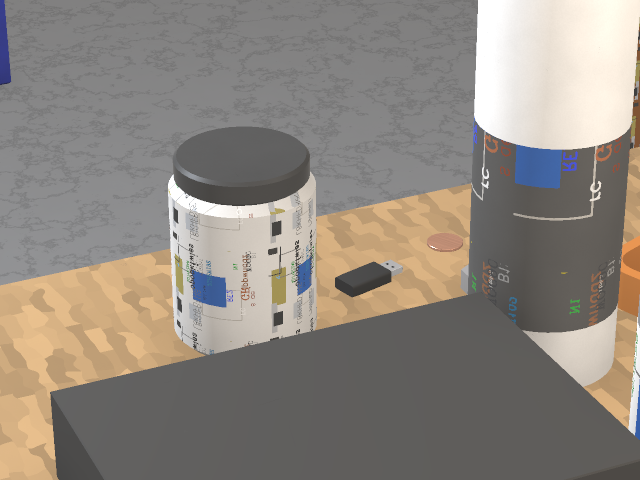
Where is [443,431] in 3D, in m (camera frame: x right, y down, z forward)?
(0.063, 0.098, 1.005)

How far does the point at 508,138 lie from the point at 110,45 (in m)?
2.716

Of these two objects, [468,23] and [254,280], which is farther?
[468,23]

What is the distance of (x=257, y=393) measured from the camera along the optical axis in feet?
3.403

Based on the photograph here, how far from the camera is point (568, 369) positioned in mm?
1135

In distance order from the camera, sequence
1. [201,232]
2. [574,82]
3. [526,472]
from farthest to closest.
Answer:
[201,232], [574,82], [526,472]

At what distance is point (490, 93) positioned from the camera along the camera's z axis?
1.076m

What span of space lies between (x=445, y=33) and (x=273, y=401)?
2.798 m

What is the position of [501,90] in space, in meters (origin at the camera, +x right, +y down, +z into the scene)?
(0.098, -0.081, 1.067)

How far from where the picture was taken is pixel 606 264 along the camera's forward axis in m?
1.116

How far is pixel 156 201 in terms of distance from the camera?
10.322 feet

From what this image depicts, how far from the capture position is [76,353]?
1.181 meters

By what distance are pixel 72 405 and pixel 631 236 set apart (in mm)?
448

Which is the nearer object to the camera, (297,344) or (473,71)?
(297,344)

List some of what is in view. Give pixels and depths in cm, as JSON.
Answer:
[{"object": "coin", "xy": [445, 242], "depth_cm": 130.0}, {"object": "jar", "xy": [242, 238], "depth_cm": 112.5}]

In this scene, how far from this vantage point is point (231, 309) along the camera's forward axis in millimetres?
1148

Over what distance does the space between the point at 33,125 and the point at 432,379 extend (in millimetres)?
2437

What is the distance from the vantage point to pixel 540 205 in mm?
1085
